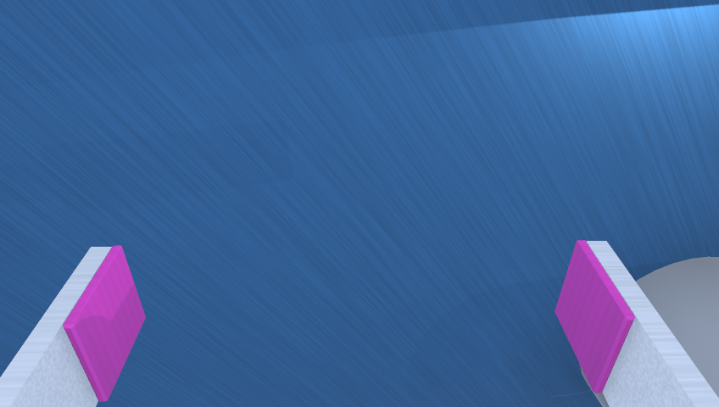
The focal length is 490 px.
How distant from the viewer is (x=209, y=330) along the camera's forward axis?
19.1 centimetres

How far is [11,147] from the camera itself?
148 mm

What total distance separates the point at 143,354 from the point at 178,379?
0.019 metres

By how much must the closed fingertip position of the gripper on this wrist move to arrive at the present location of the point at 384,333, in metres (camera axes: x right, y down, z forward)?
(0.012, 0.038, 0.104)

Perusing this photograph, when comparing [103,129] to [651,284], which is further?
[651,284]

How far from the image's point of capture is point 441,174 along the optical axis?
0.562 ft

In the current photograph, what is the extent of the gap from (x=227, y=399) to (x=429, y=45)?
165mm

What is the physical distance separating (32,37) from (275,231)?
0.090m

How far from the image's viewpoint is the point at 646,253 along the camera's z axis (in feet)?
0.662

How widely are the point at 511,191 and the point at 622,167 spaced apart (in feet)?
0.137

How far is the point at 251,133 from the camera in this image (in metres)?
0.155

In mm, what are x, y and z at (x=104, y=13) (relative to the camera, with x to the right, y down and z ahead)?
(-69, -51, 134)

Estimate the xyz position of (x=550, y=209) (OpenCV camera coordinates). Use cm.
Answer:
(7.2, 0.2, 18.5)

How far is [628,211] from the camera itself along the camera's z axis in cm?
19.0

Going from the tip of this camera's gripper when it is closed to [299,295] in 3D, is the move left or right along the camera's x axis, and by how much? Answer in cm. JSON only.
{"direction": "left", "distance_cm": 2.1}

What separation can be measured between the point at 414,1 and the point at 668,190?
12.4 cm

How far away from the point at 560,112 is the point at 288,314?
123mm

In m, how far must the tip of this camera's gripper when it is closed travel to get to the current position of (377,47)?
0.078

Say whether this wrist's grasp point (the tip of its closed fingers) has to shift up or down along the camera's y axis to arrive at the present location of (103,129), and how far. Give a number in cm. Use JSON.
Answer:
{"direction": "up", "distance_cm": 3.8}

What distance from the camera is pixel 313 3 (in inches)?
5.49

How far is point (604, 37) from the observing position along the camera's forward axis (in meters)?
0.155

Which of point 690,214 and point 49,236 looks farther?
point 690,214

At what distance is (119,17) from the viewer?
135mm

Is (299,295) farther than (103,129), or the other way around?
(299,295)

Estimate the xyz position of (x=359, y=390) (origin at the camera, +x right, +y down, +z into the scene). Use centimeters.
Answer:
(0.0, 8.3, 21.9)
